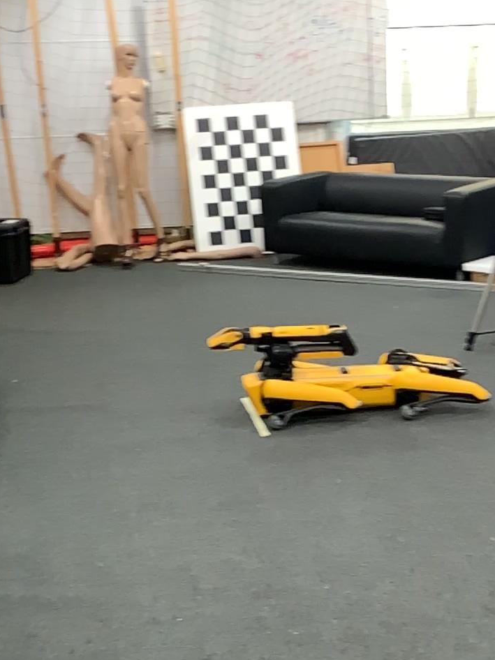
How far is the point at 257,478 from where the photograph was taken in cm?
431

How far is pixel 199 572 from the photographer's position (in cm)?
356

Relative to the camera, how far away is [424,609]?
3.26m

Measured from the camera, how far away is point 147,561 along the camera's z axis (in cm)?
365

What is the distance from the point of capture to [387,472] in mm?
4301
